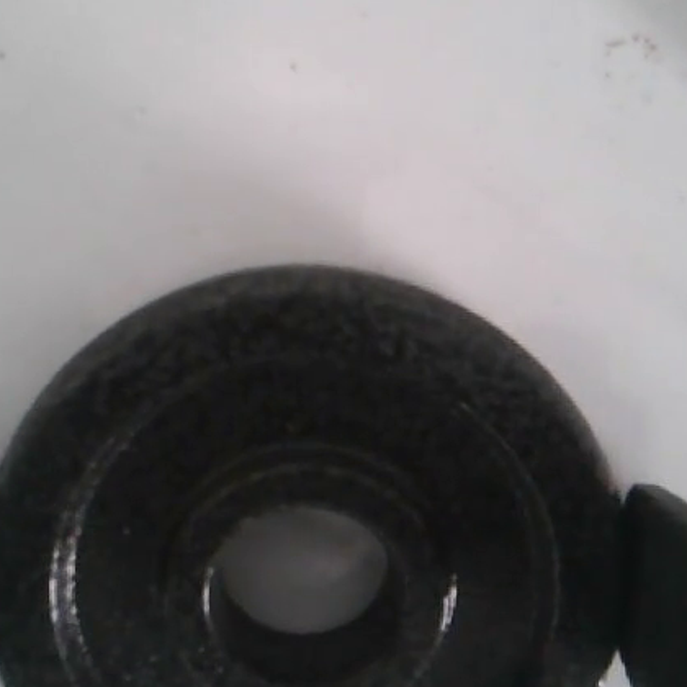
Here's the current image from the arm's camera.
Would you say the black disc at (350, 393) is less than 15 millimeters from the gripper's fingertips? no
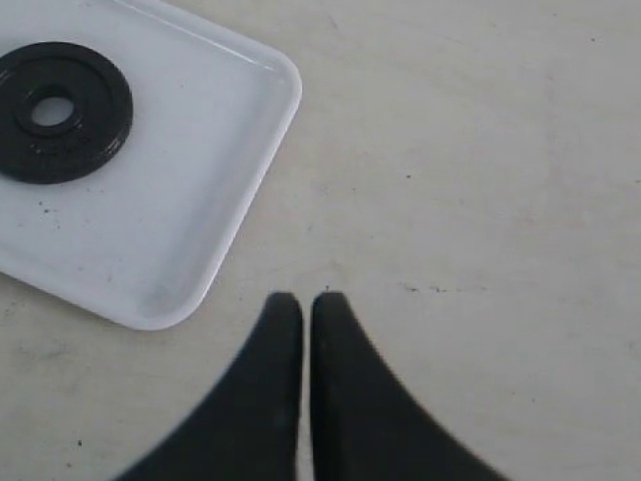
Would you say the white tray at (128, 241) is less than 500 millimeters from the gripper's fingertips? yes
